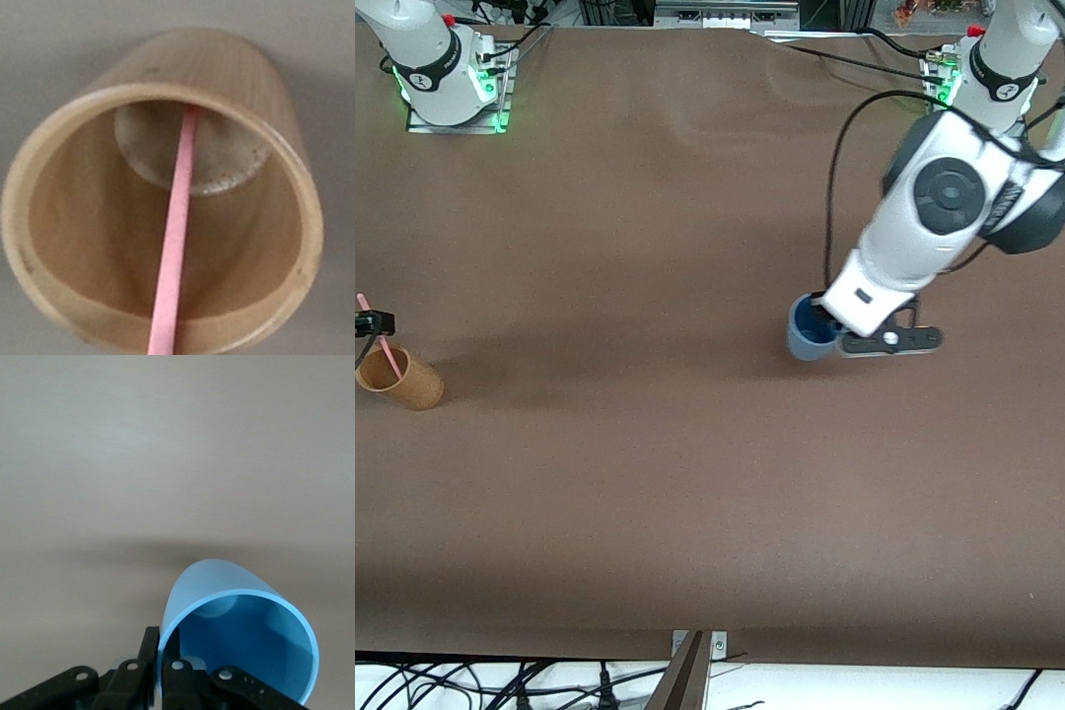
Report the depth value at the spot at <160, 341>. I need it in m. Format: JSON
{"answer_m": 0.173}
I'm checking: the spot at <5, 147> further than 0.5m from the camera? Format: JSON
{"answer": false}
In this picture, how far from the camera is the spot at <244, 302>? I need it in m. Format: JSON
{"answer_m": 0.182}
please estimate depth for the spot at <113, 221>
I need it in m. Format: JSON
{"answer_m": 0.230}
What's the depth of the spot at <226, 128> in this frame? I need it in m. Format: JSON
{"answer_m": 0.270}
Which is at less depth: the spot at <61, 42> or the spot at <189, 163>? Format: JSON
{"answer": "spot at <189, 163>"}
